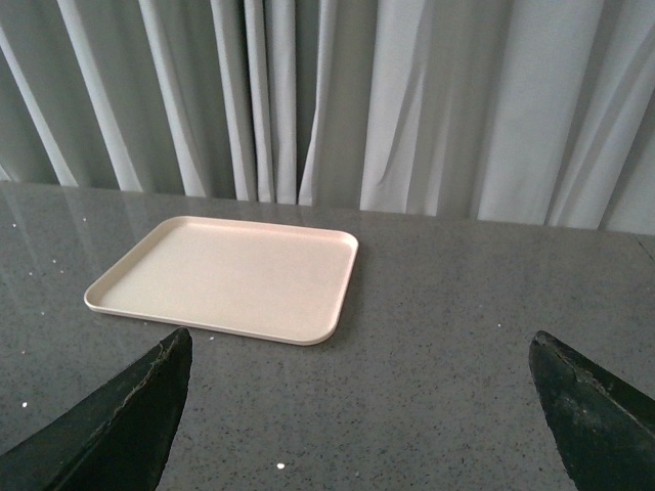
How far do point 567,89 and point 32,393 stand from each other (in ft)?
2.233

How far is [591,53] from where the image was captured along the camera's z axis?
1.612 ft

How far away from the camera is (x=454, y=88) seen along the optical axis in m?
0.549

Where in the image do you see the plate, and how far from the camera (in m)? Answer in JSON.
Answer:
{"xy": [230, 276], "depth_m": 0.526}

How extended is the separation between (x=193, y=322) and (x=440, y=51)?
44.7cm

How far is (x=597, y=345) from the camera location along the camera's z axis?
42.4 centimetres

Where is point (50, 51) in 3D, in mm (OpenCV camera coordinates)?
(-459, -330, 669)

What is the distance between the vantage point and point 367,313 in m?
0.468

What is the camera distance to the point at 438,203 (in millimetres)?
655

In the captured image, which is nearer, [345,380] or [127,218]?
[345,380]

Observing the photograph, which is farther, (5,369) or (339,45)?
(339,45)

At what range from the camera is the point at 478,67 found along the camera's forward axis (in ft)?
1.785

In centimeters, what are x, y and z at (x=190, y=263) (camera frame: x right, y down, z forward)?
(-18.6, 1.8, 55.2)

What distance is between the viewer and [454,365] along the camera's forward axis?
402 mm

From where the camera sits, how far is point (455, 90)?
551 millimetres

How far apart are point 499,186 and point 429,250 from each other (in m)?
0.154

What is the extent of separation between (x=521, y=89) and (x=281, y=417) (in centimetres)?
49.4

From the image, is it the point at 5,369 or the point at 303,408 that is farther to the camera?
the point at 5,369
